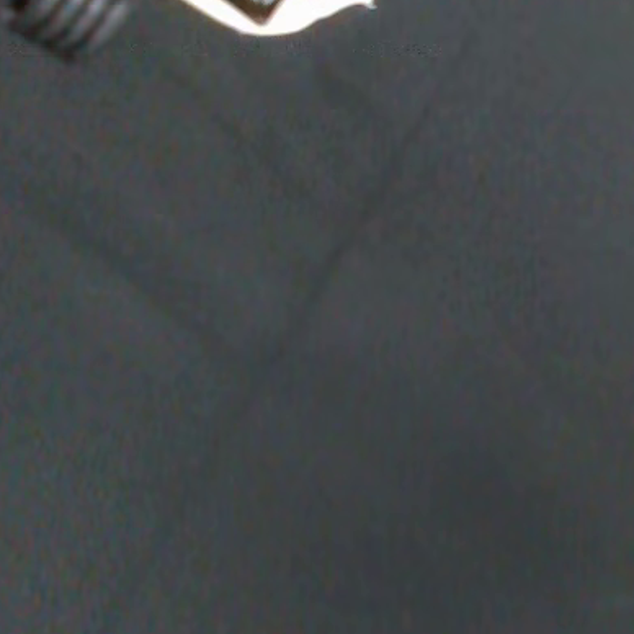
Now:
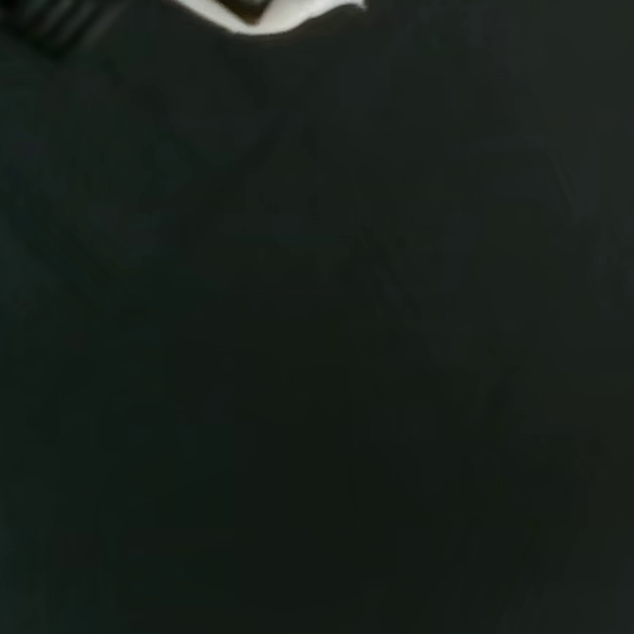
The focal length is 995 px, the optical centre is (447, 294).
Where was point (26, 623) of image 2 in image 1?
out of view
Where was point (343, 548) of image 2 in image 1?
[529, 625]
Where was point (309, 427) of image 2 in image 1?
[469, 490]
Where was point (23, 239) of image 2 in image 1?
[139, 313]
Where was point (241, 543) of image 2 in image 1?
[411, 624]
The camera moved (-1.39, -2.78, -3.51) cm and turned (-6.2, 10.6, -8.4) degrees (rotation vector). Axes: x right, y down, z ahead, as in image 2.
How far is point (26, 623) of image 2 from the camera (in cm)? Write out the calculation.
In image 1: out of view, so can't triangulate
Depth by eye ≈ 34.7 cm
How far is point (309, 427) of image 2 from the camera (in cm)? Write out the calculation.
In image 1: (469, 490)
Lens distortion: small
Without the rotation = (469, 490) rotated by (6.2, -10.6, 8.4) degrees = (264, 370)
Parallax in y = 370 - 427 = -57 px
Pixels from centre = 370 - 294 = 76 px
Depth = (focal length × move down - pixels from centre × move ahead) / parallax = (995 × (-2.78) - 76 × (-3.51)) / (-57) = (-2766.1 - (-266.76)) / (-57) = -2499.34 / (-57) = 43.8 cm
